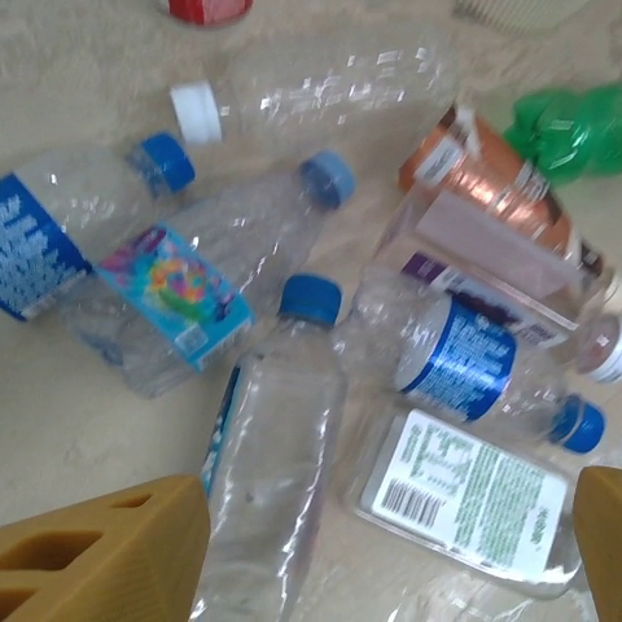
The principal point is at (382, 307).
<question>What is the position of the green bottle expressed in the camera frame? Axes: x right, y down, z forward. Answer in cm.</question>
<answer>[14.8, -11.3, 31.6]</answer>
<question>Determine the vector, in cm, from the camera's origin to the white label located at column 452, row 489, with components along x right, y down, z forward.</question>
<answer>[3.5, 8.9, 24.6]</answer>
